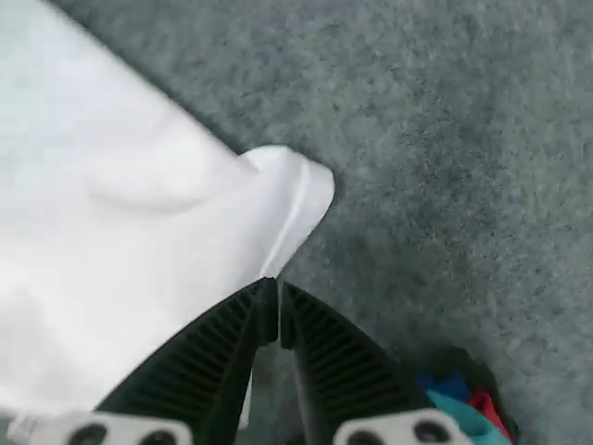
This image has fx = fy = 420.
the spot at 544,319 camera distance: 25 cm
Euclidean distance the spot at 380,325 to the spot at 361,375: 13 cm
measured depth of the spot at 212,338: 10 cm
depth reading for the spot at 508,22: 21 cm
